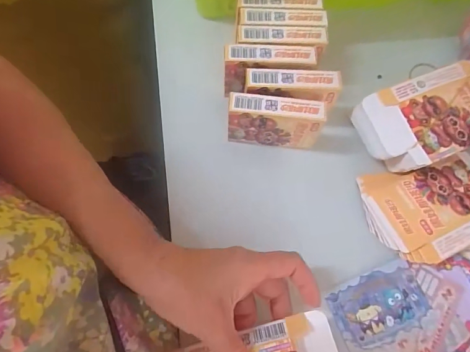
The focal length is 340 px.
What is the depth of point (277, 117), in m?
0.334
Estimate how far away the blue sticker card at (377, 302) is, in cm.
31.6
